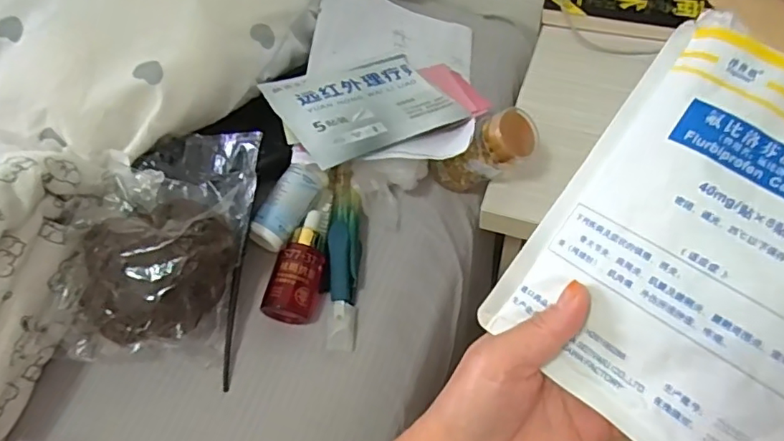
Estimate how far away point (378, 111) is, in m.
0.462
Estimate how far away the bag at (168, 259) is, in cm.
41.2
